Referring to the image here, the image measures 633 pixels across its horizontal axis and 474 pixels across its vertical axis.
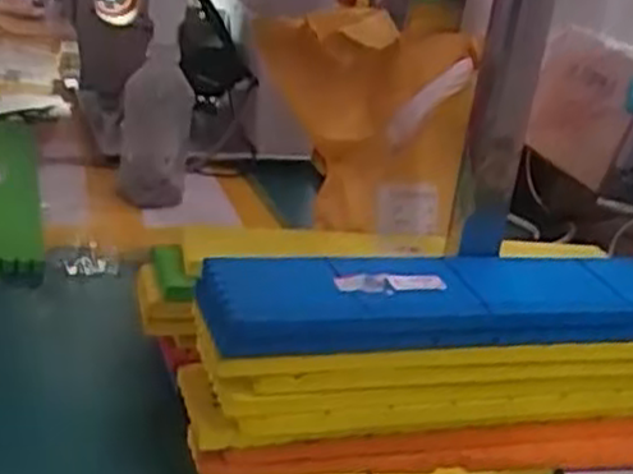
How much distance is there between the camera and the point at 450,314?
535 millimetres

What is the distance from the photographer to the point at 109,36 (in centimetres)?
109.3

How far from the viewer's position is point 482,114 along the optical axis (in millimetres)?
595

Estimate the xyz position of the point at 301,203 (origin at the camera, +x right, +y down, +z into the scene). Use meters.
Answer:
(-0.016, -0.036, 1.003)

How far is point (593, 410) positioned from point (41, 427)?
0.36 m

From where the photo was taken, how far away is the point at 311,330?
0.50m

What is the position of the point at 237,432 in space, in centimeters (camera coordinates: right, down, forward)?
(-4.5, 11.1, 52.3)

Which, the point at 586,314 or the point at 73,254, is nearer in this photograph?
the point at 586,314

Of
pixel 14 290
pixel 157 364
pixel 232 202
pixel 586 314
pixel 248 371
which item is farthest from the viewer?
pixel 232 202

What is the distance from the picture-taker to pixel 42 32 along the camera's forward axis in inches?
55.62

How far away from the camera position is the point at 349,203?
775 mm

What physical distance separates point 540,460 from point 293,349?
0.21m

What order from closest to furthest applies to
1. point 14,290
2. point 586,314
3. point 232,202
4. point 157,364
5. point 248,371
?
point 248,371 → point 586,314 → point 157,364 → point 14,290 → point 232,202

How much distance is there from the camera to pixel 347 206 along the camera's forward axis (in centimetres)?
78.0

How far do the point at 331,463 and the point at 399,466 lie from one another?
47 millimetres

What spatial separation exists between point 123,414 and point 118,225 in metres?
0.31

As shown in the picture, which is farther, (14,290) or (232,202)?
(232,202)

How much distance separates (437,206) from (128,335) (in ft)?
0.87

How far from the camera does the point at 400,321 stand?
1.701ft

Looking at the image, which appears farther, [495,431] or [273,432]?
[495,431]

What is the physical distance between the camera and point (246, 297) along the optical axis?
50.9 cm

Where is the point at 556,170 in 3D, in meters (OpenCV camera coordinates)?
(0.279, -0.077, 1.039)
